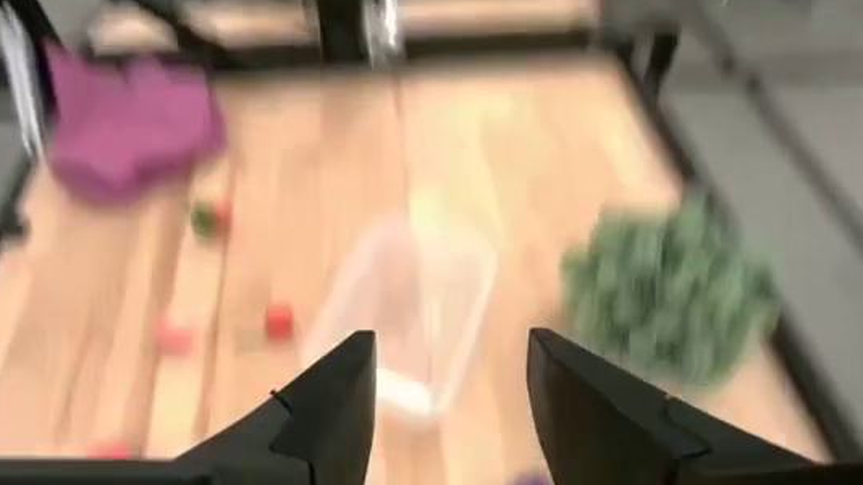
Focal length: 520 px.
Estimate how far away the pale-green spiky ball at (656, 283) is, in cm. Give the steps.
True size ~ 13.0 cm
Opposite edges: (596, 228), (739, 359)
Size in pixels = sqrt((739 - 596)**2 + (359 - 228)**2) = 194 px
Depth = focal length * true size / size in pixels = 520 * 13.0 / 194 = 34.8 cm
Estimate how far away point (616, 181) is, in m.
0.578
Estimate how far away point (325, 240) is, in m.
0.533
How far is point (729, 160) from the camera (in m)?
1.786
